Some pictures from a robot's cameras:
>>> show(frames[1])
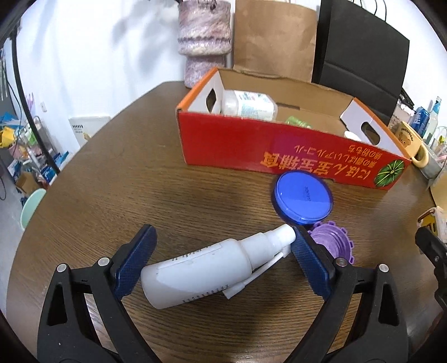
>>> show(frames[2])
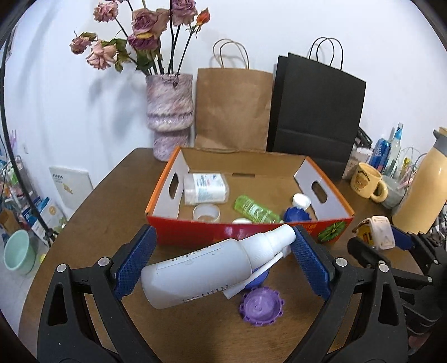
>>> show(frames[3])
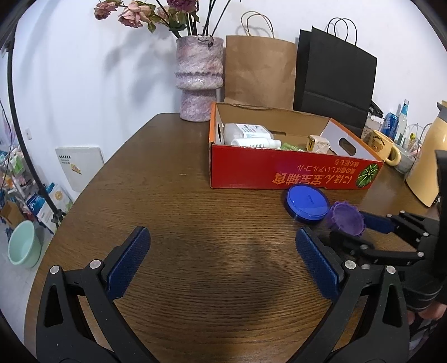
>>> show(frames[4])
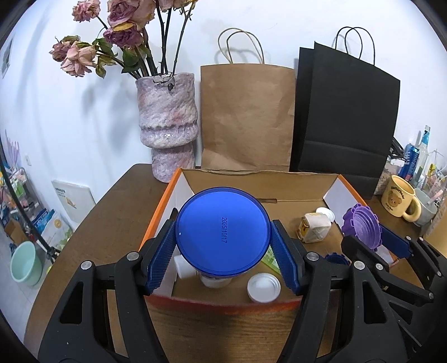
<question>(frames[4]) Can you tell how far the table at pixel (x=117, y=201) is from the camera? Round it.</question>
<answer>Approximately 32 centimetres.</answer>
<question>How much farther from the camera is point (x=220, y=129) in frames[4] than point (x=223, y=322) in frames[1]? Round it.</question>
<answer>27 centimetres.</answer>
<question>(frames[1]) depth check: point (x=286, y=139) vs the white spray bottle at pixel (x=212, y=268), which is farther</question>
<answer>Point (x=286, y=139).</answer>
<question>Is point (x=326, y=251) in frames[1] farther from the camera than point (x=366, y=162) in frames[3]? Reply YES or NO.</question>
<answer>NO.</answer>
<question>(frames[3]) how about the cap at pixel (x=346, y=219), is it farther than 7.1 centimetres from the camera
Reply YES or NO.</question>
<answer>YES.</answer>
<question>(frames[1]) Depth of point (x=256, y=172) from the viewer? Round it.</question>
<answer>Approximately 20 centimetres.</answer>
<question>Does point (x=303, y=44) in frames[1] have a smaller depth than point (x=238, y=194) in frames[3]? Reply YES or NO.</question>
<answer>NO.</answer>
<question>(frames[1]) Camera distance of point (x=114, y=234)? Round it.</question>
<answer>Approximately 14 centimetres.</answer>
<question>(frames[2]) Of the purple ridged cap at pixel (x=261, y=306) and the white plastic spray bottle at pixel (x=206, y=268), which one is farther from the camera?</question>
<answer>The purple ridged cap.</answer>
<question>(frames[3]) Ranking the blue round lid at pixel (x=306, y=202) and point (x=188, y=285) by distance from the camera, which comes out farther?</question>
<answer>The blue round lid at pixel (x=306, y=202).</answer>
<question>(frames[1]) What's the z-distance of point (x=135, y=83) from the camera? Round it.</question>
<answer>Approximately 50 centimetres.</answer>
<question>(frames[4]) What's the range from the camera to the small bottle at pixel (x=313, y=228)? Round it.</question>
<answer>Approximately 22 centimetres.</answer>
